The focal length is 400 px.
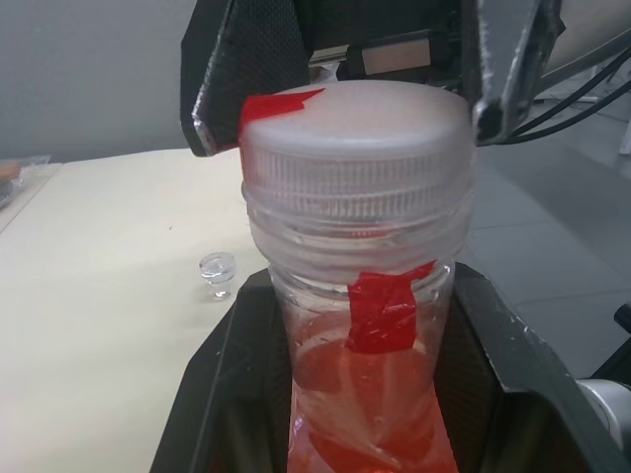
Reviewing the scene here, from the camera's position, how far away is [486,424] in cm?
5.8

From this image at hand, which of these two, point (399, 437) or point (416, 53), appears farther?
point (416, 53)

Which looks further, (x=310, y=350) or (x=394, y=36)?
(x=394, y=36)

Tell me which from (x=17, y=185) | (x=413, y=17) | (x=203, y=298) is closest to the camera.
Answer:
(x=413, y=17)

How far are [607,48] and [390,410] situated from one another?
262 mm

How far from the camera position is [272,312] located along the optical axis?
0.068 meters

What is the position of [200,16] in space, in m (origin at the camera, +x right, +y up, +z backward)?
(-0.019, 0.037, -0.065)

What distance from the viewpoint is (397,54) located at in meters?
0.102

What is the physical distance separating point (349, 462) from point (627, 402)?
0.401 metres

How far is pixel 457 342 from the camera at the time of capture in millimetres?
65

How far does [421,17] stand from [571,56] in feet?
0.651

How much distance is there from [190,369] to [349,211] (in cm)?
3.5

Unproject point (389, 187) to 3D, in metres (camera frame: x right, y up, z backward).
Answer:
(0.010, 0.006, -0.052)

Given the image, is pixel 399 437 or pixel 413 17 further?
pixel 413 17

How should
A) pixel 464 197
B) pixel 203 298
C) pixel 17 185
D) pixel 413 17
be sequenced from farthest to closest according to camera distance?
pixel 17 185 > pixel 203 298 > pixel 413 17 > pixel 464 197

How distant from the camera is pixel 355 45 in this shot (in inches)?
4.07

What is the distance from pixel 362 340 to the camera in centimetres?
6.2

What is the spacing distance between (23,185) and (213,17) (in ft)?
1.961

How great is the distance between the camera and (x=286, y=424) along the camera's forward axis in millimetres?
67

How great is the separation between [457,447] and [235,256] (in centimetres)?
31.1

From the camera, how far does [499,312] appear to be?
64 mm

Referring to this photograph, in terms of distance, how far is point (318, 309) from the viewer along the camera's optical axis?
0.063 metres

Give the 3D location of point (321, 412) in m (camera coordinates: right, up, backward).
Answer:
(0.001, -0.033, -0.075)
